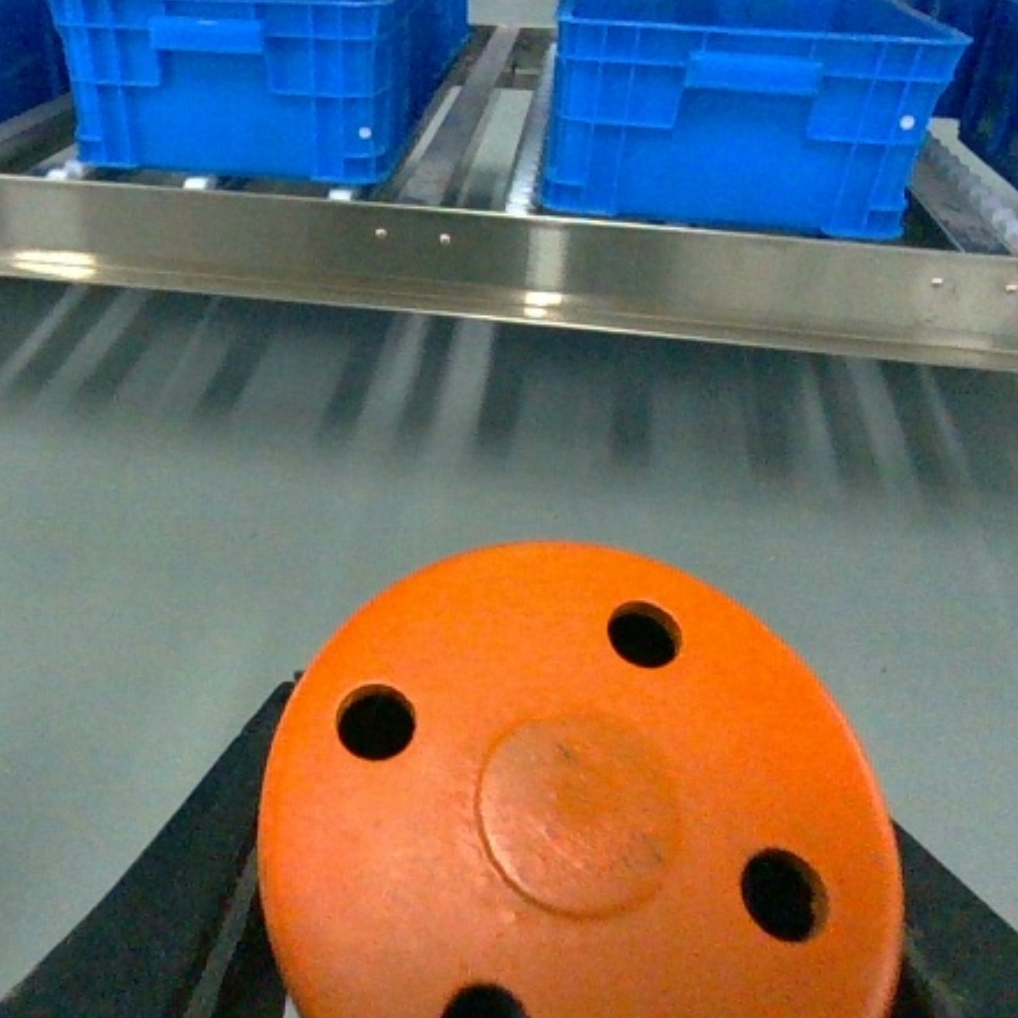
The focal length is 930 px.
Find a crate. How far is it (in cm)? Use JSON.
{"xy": [726, 96], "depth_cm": 75.0}
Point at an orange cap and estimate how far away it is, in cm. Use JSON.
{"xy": [566, 798], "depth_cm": 6.7}
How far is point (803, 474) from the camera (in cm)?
108.5
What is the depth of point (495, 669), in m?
0.070
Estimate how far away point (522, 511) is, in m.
1.048
